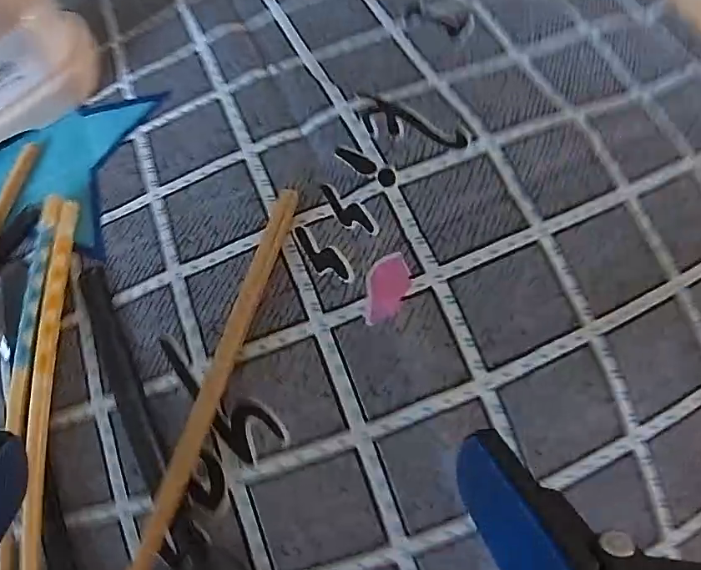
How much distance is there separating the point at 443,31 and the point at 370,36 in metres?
0.034

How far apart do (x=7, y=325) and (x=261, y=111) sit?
5.65 inches

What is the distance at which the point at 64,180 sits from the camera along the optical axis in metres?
0.207

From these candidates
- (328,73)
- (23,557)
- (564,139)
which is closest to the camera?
(23,557)

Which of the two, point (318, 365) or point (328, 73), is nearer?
point (318, 365)

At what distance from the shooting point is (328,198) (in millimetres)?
188

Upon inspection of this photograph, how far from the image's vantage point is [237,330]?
168 millimetres

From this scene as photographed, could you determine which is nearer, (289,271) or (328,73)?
(289,271)

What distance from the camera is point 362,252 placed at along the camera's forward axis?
17.8cm

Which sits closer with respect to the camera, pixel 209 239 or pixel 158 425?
pixel 158 425

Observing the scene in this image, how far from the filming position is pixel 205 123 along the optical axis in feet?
0.679

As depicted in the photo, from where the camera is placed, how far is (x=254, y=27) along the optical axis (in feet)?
0.741

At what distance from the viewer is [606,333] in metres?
0.159

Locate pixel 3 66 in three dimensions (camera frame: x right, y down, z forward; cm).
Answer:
(-15.6, -10.6, 18.4)

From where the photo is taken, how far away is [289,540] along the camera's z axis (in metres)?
0.146

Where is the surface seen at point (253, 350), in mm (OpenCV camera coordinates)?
(-32, 22, 169)

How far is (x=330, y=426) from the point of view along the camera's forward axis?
0.519 ft

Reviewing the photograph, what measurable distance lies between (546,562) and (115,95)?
25.3 centimetres

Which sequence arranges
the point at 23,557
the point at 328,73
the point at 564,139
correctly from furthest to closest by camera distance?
the point at 328,73 → the point at 564,139 → the point at 23,557

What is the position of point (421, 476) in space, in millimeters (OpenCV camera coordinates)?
(24, 58, 150)

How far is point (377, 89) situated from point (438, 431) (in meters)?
0.134

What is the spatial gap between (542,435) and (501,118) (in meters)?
0.118

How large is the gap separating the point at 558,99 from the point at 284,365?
15.3 cm
